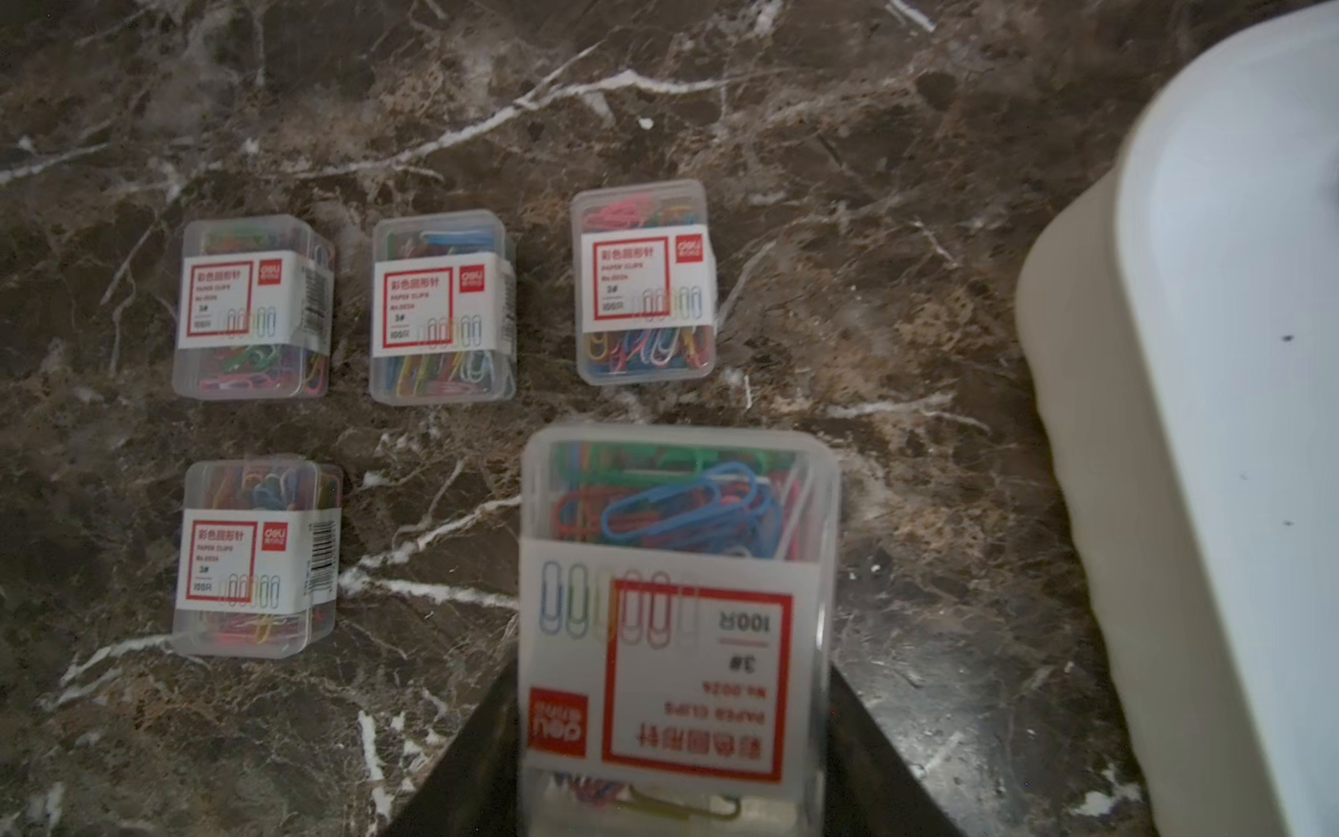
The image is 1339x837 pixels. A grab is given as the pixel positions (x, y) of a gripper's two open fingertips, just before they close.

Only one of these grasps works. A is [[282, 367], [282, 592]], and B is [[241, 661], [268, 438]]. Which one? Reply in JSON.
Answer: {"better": "B", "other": "finger_hits_object"}

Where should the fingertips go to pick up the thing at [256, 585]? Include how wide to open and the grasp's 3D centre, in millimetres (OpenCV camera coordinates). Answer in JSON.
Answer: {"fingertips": [[278, 435], [289, 664]], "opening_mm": 88, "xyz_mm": [-159, 51, 195]}

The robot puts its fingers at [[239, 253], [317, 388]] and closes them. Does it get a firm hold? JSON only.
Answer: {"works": false, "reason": "too_narrow"}

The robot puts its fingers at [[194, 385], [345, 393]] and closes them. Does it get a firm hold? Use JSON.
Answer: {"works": true}

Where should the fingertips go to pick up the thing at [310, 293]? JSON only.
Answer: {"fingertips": [[225, 416], [334, 227]]}

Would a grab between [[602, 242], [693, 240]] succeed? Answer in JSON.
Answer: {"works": false, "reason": "too_narrow"}

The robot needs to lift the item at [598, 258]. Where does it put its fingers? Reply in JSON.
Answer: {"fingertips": [[559, 302], [741, 291]]}

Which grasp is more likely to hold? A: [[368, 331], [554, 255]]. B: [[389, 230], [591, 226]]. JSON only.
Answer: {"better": "A", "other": "blocked"}

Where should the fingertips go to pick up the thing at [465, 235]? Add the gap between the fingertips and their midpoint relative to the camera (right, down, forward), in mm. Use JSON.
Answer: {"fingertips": [[361, 331], [565, 313]], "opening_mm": 90, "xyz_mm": [-85, -37, 197]}

